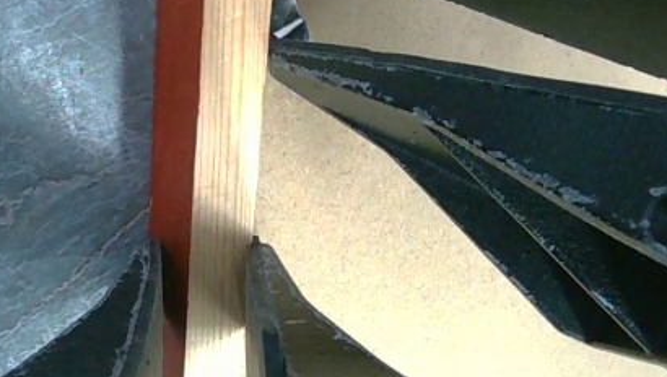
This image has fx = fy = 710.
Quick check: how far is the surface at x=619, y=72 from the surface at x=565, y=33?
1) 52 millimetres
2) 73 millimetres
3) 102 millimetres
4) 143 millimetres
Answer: 2) 73 millimetres
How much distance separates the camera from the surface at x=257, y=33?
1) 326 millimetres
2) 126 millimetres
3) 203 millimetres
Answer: 2) 126 millimetres
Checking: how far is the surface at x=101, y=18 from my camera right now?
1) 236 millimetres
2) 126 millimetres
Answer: 2) 126 millimetres
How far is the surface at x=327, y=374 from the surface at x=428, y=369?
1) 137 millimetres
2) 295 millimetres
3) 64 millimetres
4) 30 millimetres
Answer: 1) 137 millimetres
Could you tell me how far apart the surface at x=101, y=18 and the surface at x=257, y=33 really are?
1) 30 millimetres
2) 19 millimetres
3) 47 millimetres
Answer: 1) 30 millimetres
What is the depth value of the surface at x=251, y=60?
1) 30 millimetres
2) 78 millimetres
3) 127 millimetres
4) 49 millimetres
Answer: 3) 127 millimetres
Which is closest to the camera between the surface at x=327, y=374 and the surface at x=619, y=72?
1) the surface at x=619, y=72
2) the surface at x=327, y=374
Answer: 2) the surface at x=327, y=374
